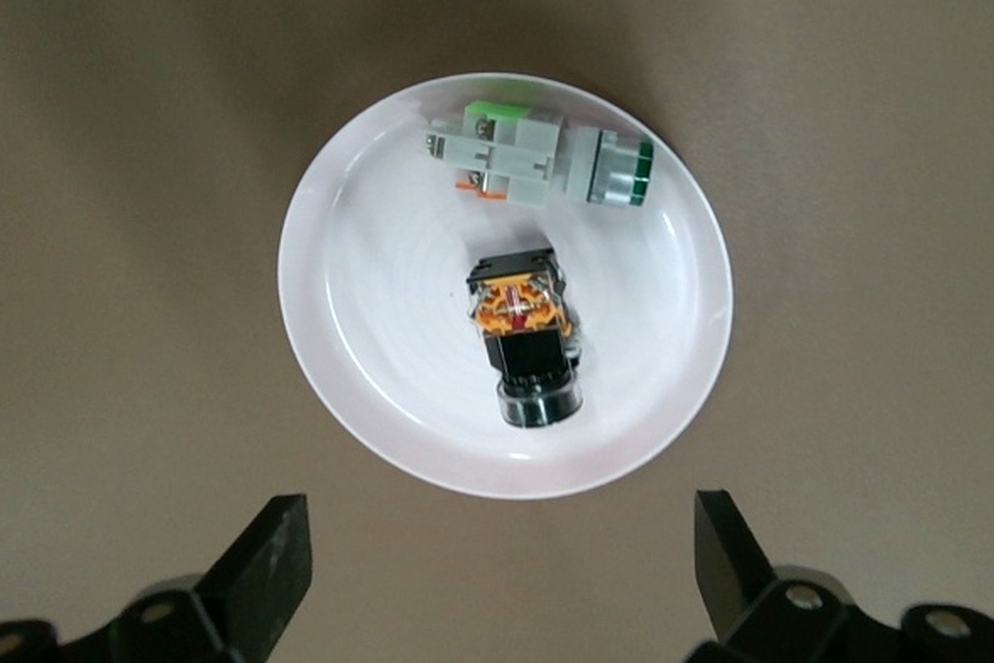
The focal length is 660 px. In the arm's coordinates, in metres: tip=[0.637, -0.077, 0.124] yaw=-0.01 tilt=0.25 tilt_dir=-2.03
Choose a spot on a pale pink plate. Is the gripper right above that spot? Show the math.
Pale pink plate: pixel (330, 303)
Where the gripper would land: (540, 337)
Gap right in the image ≈ -0.095 m
Gap up in the image ≈ 0.001 m
Image right, in the arm's axes = (cos(yaw), sin(yaw)) = (cos(-0.01), sin(-0.01)) = (1.000, -0.010)
Image up, in the arm's axes = (-sin(yaw), cos(yaw)) = (0.010, 1.000)
Move = gap right × image right + gap up × image up = -0.095 × (1.000, -0.010) + 0.001 × (0.010, 1.000) = (-0.095, 0.002) m
Goal = tip + move = (0.637, -0.077) + (-0.095, 0.002) = (0.542, -0.075) m
Distance to move = √((-0.095)² + 0.002²) = 0.095 m
Lined up (within 0.02 m)? 0.095 ≥ 0.02, so no
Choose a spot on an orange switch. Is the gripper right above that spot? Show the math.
Orange switch: pixel (526, 322)
Where the gripper would land: (540, 337)
Gap right in the image ≈ -0.006 m
Gap up in the image ≈ 0.006 m
Image right, in the arm's axes = (cos(yaw), sin(yaw)) = (cos(-0.01), sin(-0.01)) = (1.000, -0.010)
Image up, in the arm's axes = (-sin(yaw), cos(yaw)) = (0.010, 1.000)
Move = gap right × image right + gap up × image up = -0.006 × (1.000, -0.010) + 0.006 × (0.010, 1.000) = (-0.006, 0.006) m
Goal = tip + move = (0.637, -0.077) + (-0.006, 0.006) = (0.631, -0.071) m
Distance to move = √((-0.006)² + 0.006²) = 0.008 m
Lined up (within 0.02 m)? 0.008 < 0.02, so yes
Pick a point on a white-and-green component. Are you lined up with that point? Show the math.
White-and-green component: pixel (541, 161)
Where the gripper would land: (540, 337)
Gap right in the image ≈ 0.002 m
Gap up in the image ≈ 0.070 m
Image right, in the arm's axes = (cos(yaw), sin(yaw)) = (cos(-0.01), sin(-0.01)) = (1.000, -0.010)
Image up, in the arm's axes = (-sin(yaw), cos(yaw)) = (0.010, 1.000)
Move = gap right × image right + gap up × image up = 0.002 × (1.000, -0.010) + 0.070 × (0.010, 1.000) = (0.003, 0.070) m
Goal = tip + move = (0.637, -0.077) + (0.003, 0.070) = (0.640, -0.007) m
Distance to move = √(0.003² + 0.070²) = 0.070 m
Lined up (within 0.02 m)? 0.070 ≥ 0.02, so no
